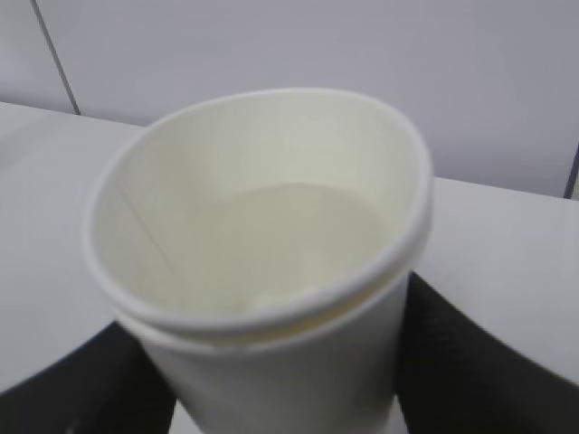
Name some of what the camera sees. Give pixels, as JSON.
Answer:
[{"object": "cup", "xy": [262, 263]}]

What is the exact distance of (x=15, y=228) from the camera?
0.950 feet

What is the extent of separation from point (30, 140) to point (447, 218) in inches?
13.99

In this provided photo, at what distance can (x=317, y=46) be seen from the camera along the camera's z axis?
0.28 meters

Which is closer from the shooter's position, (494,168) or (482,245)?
(482,245)

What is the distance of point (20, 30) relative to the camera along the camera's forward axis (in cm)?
41.9

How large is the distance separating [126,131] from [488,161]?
0.941 feet

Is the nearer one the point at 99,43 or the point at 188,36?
the point at 188,36

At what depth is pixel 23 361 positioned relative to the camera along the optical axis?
20.3 centimetres

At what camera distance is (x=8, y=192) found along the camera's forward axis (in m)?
0.33

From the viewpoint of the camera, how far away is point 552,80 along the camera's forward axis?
0.23 metres

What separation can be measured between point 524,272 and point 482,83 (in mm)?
105

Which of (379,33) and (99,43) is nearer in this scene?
(379,33)

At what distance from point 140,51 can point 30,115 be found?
0.17 meters

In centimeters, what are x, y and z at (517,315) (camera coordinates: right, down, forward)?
(9.5, 4.8, 18.8)

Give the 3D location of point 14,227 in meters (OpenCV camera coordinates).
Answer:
(-0.180, 0.017, 0.291)

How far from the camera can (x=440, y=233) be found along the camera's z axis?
9.19 inches

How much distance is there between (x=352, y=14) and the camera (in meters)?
0.26
